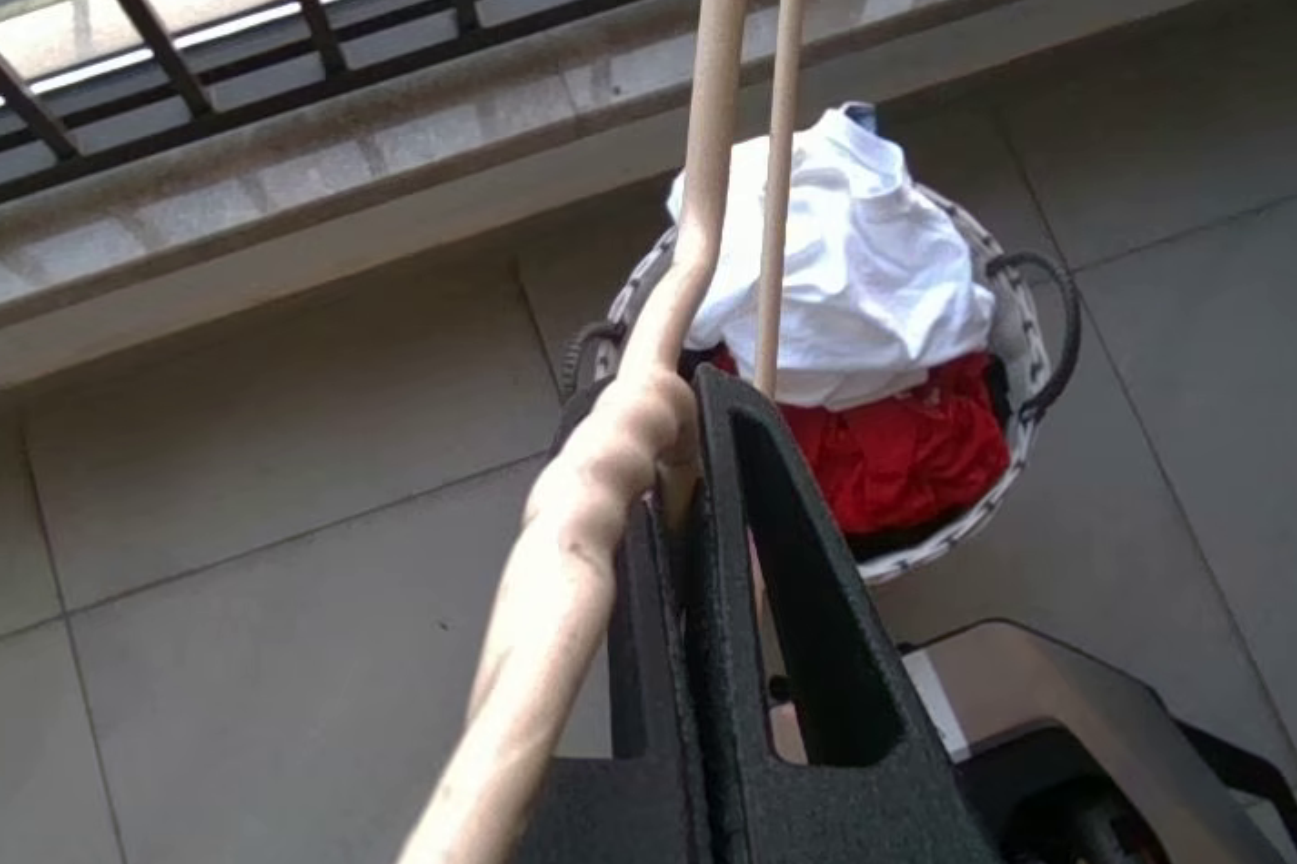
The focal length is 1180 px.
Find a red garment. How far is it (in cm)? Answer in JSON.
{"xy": [914, 450], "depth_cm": 98.8}
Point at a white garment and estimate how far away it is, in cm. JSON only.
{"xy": [850, 261], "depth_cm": 92.9}
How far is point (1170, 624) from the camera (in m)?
1.33
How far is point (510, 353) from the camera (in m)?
1.41
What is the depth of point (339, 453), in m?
1.40
